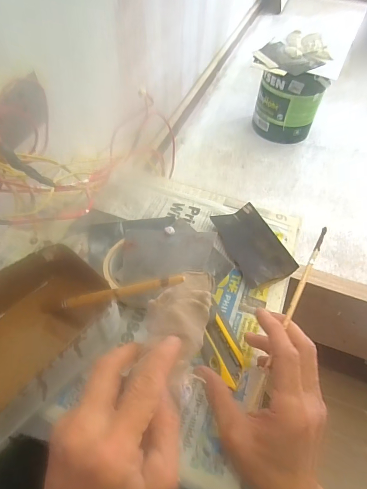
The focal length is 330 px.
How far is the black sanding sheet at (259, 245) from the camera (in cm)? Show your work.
Opposite edges: (233, 213), (277, 282)
Physical size ≈ 10.6 cm
Size in the image = sqrt((277 - 233)^2 + (282 - 213)^2) = 82 px
Depth = focal length * physical size / size in the image = 330 * 10.6 / 82 = 42.7 cm
